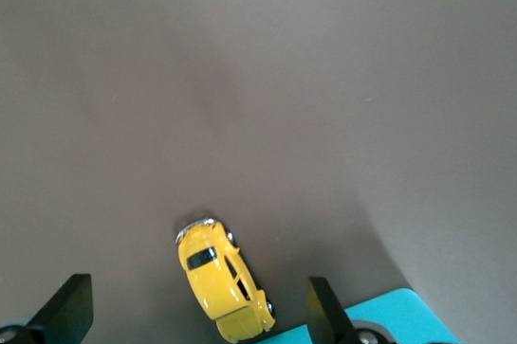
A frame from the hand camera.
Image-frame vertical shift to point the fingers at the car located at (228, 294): down
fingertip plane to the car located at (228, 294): 4 in
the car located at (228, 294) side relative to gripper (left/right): right
